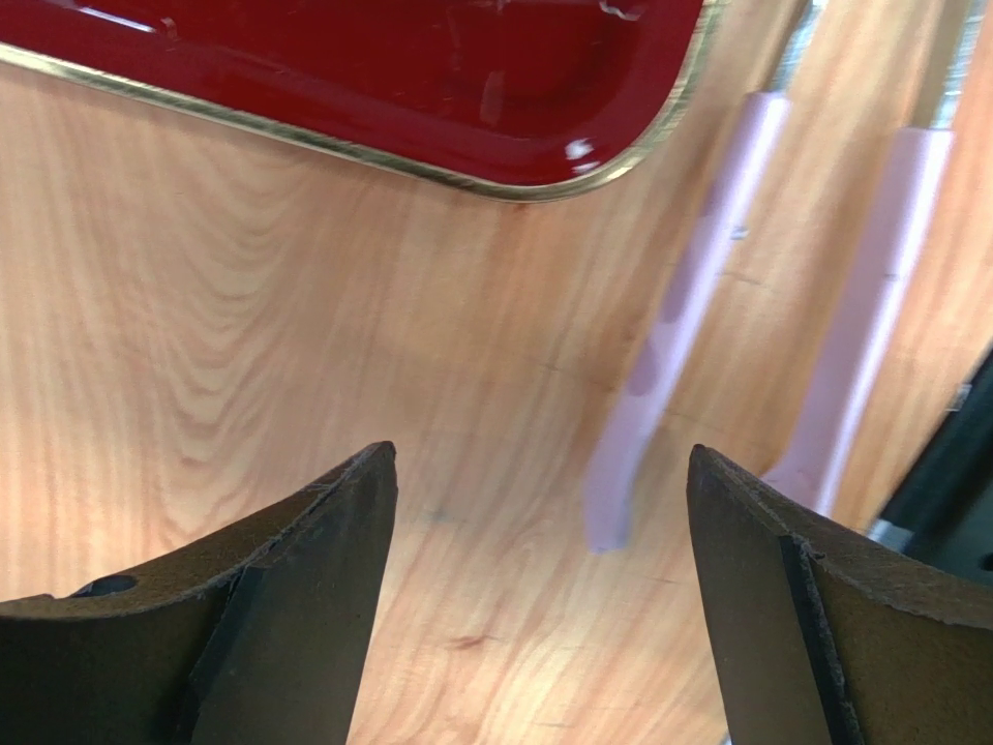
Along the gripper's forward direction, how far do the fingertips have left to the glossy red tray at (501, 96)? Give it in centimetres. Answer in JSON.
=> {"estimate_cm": 4.1}
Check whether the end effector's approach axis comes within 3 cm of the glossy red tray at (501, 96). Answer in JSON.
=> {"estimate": false}
